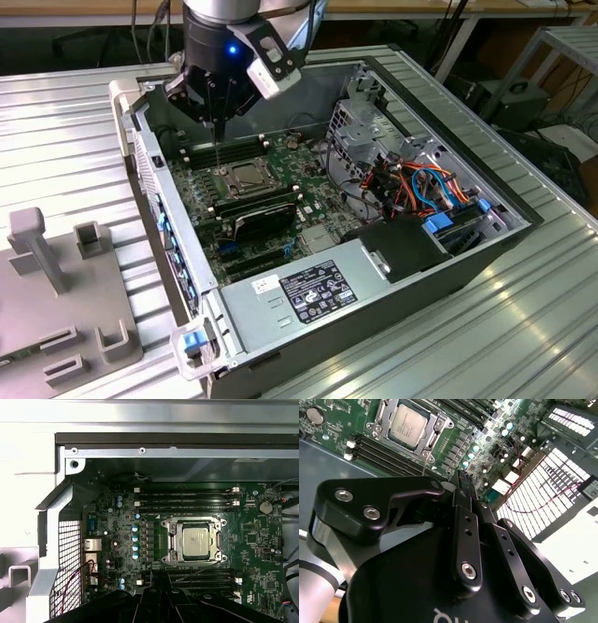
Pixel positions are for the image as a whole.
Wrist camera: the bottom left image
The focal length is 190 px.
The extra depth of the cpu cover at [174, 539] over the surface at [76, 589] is 5.3 cm.
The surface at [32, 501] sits 13.6 cm from the camera.
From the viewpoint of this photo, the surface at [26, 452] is 13.3 cm away.
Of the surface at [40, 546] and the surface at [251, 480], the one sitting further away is the surface at [251, 480].
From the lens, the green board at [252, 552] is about 29.0 cm away.
